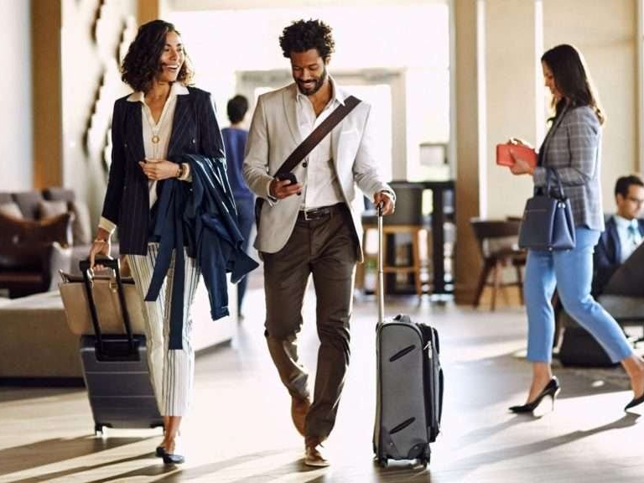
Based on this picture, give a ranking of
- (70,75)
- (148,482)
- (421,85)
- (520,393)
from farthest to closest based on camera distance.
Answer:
(421,85) → (70,75) → (520,393) → (148,482)

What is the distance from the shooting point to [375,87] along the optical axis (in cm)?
1787

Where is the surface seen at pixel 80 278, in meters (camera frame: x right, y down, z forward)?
(-0.93, 0.14, 5.33)

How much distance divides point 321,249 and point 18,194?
6.83 m

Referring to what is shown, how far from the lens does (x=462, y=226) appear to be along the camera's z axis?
44.1 feet

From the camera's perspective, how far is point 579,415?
6.03 metres

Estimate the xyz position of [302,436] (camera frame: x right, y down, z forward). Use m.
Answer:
(-0.08, 0.76, 5.41)

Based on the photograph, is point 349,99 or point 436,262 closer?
point 349,99

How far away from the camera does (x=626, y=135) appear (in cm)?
1324

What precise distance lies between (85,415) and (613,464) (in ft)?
8.03

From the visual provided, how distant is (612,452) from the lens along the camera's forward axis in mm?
5050

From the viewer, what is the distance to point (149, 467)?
482cm

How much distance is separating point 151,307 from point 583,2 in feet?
30.6

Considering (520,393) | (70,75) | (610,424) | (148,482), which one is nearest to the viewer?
(148,482)

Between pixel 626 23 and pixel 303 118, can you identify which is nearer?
pixel 303 118

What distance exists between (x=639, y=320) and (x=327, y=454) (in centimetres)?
373

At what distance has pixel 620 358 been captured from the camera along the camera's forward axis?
5.97 metres

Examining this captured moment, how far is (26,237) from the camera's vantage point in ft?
33.4

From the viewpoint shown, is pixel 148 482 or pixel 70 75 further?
pixel 70 75

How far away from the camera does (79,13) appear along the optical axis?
511 inches

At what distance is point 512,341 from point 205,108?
5.12m

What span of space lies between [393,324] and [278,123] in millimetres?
808

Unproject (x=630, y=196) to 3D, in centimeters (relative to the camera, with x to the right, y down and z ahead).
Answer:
(181, -26, 816)
